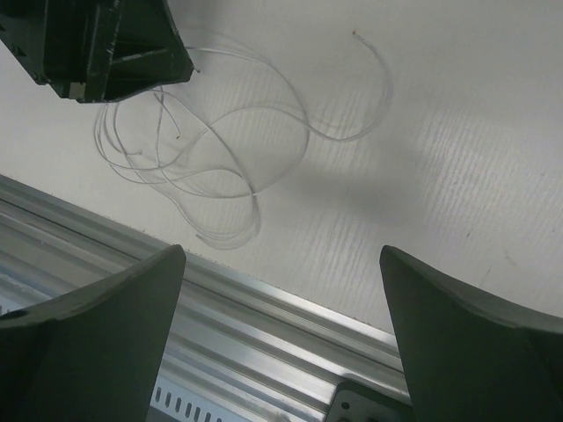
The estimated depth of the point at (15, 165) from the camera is 319 mm.
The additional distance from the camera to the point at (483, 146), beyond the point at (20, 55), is 52 mm.
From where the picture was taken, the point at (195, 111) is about 257 mm away.
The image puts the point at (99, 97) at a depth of 167 mm.
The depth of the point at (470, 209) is 218 mm.
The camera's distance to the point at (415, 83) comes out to 213 mm.
